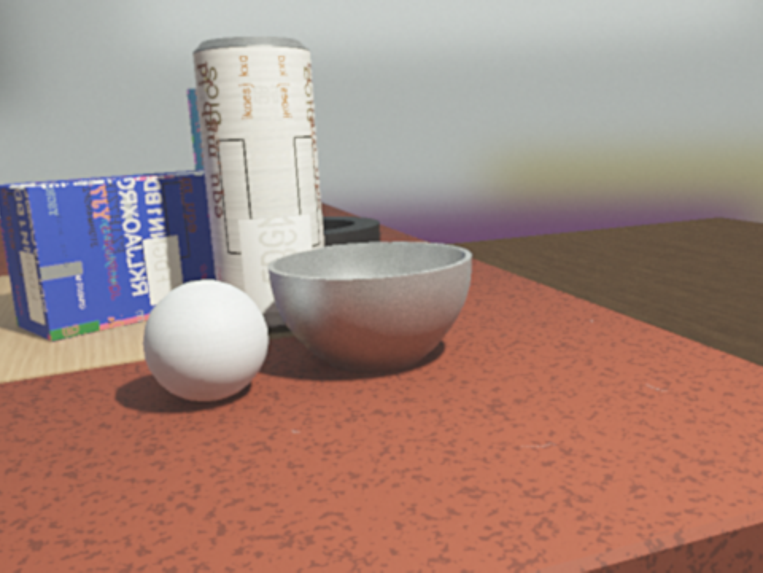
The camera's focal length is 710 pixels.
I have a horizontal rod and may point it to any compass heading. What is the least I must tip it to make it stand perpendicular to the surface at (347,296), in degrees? 5 degrees
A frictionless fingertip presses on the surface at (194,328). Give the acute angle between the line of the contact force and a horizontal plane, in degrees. 27 degrees
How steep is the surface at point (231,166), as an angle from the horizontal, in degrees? 90 degrees
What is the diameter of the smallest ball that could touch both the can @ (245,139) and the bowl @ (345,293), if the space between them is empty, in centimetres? 1.6 cm
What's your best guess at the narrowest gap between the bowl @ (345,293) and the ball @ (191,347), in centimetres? 0.9 cm
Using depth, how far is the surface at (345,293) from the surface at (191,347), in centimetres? 5.5 cm
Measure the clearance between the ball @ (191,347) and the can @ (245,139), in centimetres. 5.4 cm
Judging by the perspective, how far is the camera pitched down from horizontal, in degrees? 12 degrees
